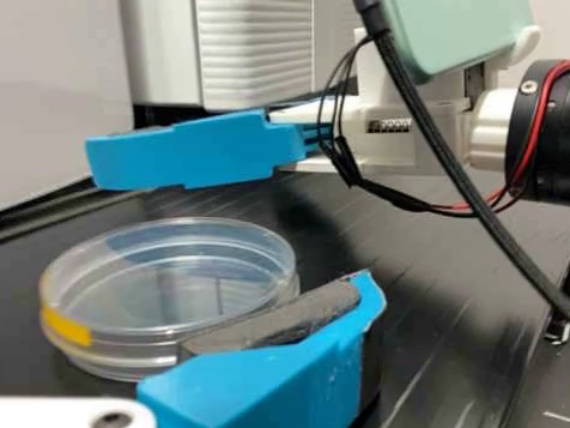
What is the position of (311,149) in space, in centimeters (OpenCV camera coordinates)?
(1.3, -3.2, 26.5)

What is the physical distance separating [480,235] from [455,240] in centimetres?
1.7

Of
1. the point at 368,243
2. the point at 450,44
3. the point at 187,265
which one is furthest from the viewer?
the point at 368,243

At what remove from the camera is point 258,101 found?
41.2 cm

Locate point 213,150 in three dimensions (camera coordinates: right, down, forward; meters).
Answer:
(-0.034, -0.030, 0.258)

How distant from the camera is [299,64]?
47.3cm

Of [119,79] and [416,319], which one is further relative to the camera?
[119,79]

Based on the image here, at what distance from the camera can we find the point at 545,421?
35.4 centimetres

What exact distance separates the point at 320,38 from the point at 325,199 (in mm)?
223

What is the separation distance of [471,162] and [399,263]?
0.06 meters

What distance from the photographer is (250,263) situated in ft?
0.72

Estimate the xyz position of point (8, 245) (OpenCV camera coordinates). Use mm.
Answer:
(-141, 16, 279)

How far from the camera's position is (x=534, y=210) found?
1.013 feet

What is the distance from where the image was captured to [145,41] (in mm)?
403

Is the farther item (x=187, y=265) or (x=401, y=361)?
(x=187, y=265)

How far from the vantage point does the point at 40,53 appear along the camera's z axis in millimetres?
321

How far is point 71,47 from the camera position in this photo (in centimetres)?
33.9

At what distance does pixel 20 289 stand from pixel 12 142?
0.388 feet

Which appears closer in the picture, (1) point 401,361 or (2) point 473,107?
(1) point 401,361

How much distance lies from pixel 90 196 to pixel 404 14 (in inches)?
10.33

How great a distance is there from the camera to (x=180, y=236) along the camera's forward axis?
9.35 inches

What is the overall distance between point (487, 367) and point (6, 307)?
181mm

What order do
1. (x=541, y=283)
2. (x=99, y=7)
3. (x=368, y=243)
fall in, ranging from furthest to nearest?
(x=99, y=7), (x=368, y=243), (x=541, y=283)
